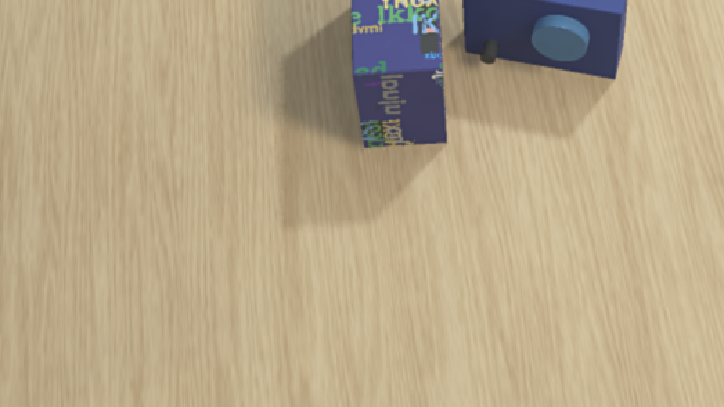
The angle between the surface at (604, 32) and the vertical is 0°.
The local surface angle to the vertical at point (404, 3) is 90°.
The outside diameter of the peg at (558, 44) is 0.027 m.
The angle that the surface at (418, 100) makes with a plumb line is 0°.
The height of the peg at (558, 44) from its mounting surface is 0.007 m.
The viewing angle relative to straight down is 30°.
